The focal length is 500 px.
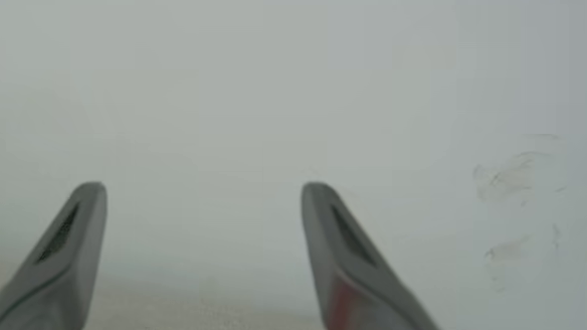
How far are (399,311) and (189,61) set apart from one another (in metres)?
0.506

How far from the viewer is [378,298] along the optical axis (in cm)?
8.1

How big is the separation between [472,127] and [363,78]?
5.33 inches

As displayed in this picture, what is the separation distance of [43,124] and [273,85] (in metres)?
0.283

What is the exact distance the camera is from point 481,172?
61.3 cm

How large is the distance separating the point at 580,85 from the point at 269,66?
333mm

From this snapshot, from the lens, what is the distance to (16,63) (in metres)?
0.533

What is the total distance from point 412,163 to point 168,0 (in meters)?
0.334

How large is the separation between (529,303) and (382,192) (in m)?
0.243

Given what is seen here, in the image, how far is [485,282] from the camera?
0.660m

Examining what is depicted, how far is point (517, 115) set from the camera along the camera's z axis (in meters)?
0.595

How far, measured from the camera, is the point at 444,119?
59.1 cm

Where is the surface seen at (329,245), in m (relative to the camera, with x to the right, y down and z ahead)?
(0.006, 0.014, 0.090)

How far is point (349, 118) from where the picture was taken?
0.582 metres

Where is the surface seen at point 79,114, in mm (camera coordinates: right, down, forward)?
(-255, -63, 556)

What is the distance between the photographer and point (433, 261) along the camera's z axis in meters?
0.646

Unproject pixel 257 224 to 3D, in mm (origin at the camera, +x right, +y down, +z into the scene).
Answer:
(-45, 73, 616)

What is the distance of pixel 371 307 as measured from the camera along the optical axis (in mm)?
80
